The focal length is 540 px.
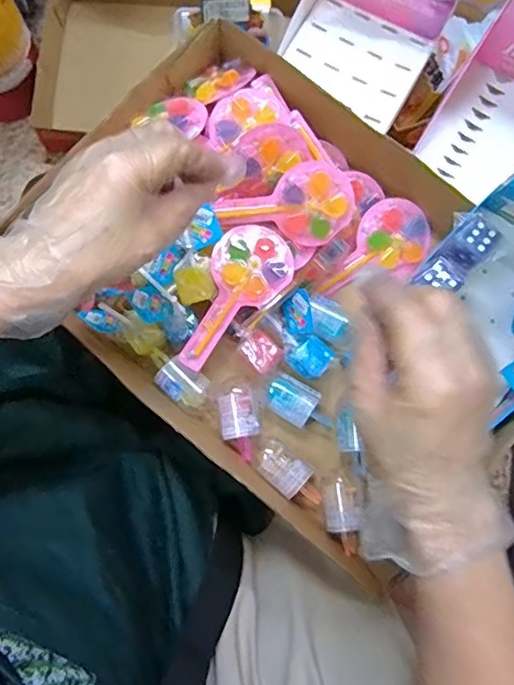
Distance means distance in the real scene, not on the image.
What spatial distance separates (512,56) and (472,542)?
45.8 cm

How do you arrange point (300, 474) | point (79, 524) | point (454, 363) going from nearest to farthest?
point (454, 363) < point (79, 524) < point (300, 474)

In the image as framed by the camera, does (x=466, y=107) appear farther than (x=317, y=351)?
Yes

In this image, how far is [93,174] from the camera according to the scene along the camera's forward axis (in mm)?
289

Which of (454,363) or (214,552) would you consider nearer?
(454,363)

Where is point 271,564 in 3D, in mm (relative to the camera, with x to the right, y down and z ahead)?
(13, 197, 488)

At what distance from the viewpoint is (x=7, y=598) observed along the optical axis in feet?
1.07

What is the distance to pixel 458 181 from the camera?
1.794 feet

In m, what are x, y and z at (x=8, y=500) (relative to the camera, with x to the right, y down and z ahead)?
(-0.179, 0.114, 0.391)

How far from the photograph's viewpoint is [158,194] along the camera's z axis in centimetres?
31.1

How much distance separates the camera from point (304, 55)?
1.908 ft

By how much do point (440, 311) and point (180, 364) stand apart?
229 millimetres

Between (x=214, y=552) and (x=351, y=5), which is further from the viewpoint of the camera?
(x=351, y=5)

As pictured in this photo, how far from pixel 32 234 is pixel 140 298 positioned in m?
0.15

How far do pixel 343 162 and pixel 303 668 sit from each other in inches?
16.24

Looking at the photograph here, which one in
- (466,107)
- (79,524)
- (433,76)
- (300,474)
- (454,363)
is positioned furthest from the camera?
(433,76)

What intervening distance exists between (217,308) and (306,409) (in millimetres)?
111

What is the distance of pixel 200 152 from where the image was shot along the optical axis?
1.043 ft

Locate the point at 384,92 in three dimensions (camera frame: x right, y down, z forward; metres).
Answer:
(0.136, -0.266, 0.574)

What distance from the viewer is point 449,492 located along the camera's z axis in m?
0.28

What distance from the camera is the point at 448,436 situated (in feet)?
0.91

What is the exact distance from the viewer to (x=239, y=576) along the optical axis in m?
0.45
